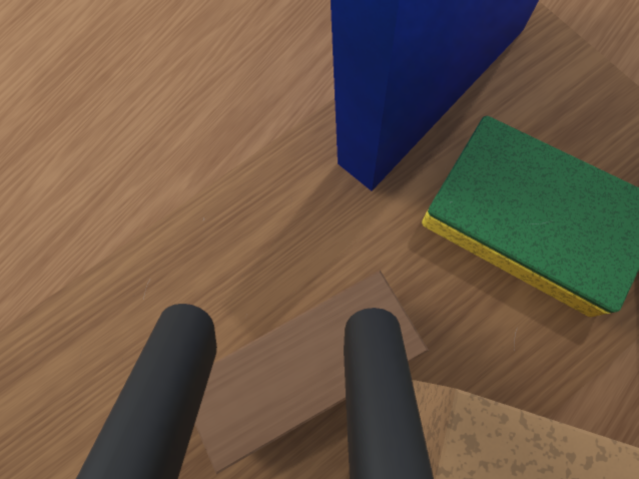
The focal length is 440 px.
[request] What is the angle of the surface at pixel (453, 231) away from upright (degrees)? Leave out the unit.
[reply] 1
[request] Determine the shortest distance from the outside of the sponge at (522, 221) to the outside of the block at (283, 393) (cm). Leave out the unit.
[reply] 5.0
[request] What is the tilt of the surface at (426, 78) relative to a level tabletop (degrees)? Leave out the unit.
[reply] 90
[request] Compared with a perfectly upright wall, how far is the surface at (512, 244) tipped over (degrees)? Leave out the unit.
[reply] 90
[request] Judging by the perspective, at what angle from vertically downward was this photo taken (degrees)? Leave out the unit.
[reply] 16
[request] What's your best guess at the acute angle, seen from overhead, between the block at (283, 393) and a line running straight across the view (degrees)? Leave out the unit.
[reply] 29
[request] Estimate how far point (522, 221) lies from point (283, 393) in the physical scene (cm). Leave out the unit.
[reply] 15.8
